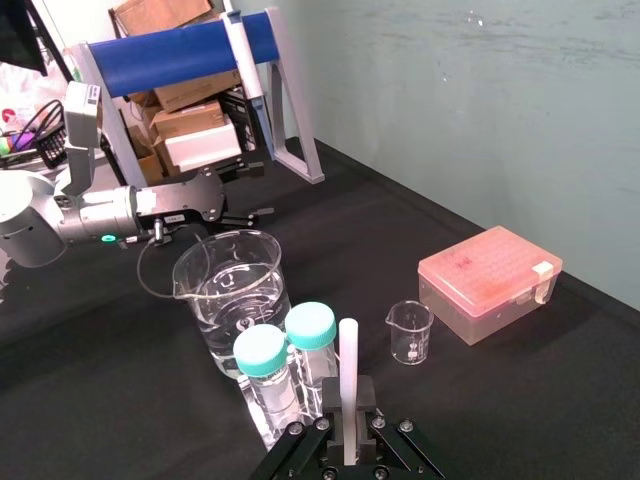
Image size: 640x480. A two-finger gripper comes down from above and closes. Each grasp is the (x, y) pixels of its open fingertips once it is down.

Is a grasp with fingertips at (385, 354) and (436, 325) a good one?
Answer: Yes

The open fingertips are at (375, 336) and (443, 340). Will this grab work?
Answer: Yes

